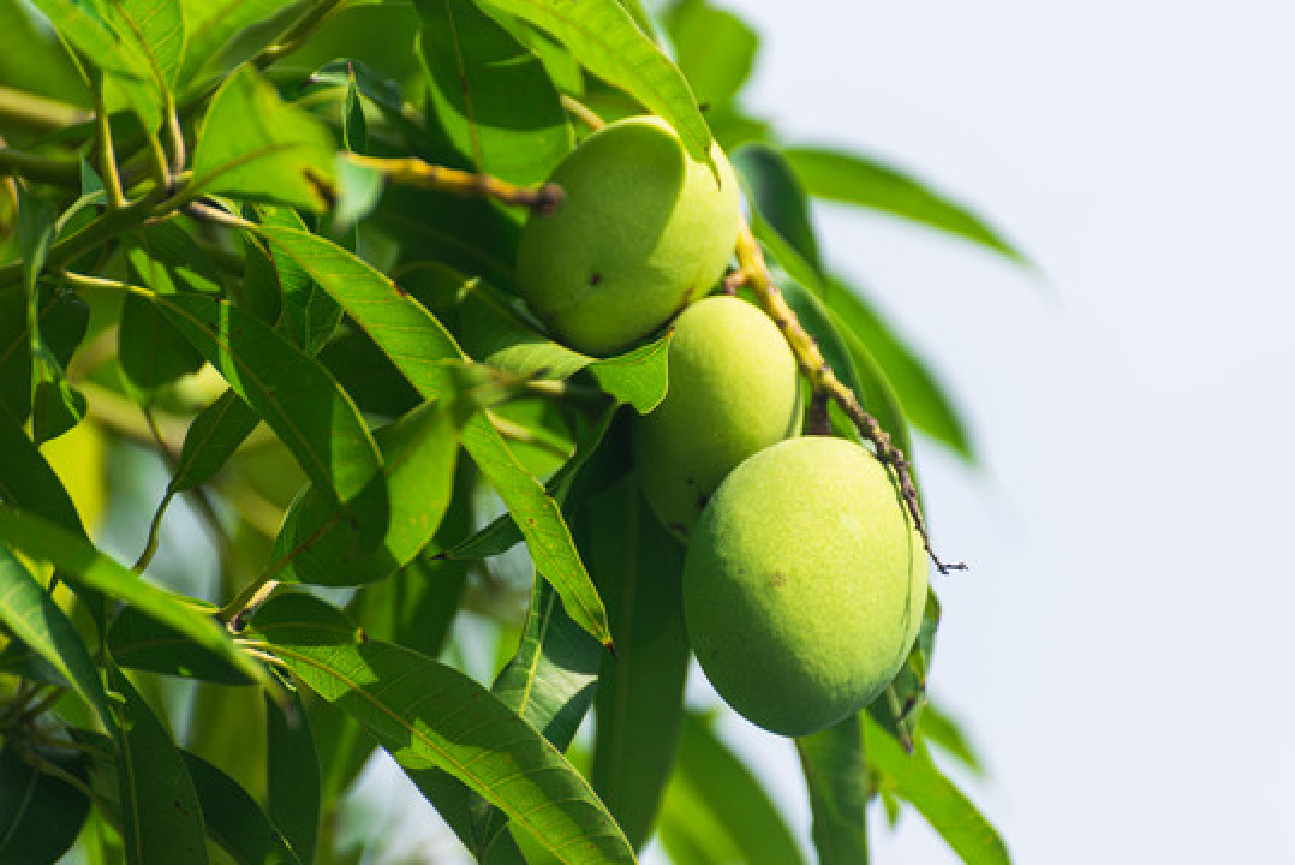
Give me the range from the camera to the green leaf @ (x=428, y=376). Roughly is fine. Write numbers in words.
Sixty-three centimetres.
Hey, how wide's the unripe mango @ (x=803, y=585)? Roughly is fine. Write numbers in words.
Eight centimetres.
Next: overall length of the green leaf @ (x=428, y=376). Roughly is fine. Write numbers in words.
Sixteen centimetres.
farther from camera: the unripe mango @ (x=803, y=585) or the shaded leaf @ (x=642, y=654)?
The shaded leaf.
